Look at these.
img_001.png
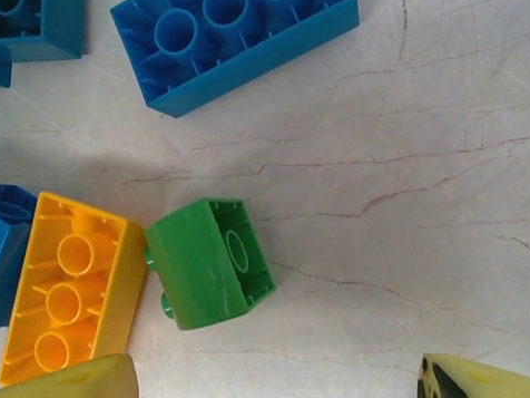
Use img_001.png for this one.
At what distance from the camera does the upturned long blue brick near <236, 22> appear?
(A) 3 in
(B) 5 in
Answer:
B
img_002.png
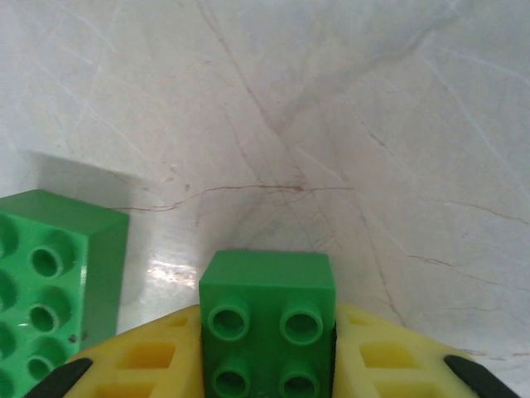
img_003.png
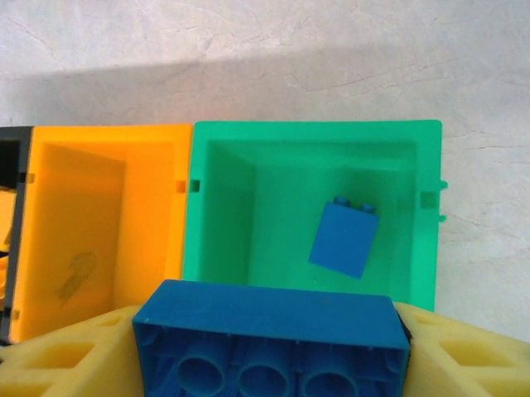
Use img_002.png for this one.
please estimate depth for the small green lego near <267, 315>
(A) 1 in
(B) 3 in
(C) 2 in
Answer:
B
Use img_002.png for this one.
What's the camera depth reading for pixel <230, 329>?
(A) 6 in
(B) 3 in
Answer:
B
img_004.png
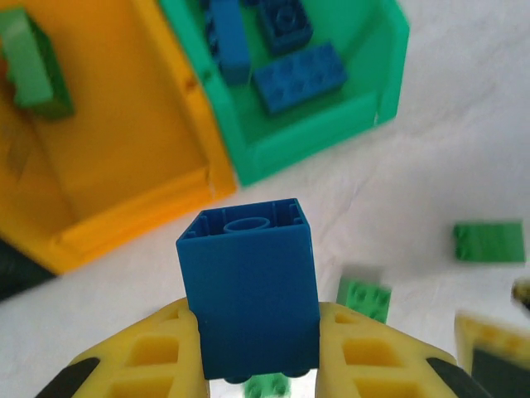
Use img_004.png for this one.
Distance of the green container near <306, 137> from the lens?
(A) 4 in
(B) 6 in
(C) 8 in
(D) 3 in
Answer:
C
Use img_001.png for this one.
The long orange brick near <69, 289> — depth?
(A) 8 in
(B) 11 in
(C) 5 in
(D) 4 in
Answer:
C
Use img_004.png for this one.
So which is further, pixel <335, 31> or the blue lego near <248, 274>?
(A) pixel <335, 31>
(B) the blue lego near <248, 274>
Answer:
A
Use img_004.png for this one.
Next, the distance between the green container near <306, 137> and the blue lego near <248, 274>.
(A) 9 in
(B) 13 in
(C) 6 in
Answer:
C
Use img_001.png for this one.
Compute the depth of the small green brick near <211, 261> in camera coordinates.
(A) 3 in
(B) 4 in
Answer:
B
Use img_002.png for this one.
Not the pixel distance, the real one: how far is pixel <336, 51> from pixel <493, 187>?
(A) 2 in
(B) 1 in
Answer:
A
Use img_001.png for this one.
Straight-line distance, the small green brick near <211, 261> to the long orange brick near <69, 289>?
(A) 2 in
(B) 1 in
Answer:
A
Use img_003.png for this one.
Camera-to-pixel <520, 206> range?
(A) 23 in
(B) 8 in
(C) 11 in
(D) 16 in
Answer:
B
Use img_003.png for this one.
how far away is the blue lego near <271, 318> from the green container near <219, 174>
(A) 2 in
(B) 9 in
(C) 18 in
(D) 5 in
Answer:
D
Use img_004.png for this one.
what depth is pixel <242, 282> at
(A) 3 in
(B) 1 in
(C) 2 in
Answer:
A
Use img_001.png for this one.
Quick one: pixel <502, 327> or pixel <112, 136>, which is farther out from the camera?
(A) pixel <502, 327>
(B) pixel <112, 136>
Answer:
B
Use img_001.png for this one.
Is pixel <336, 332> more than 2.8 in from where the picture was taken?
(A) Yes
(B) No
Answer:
A
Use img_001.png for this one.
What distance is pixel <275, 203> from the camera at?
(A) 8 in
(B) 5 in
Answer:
B
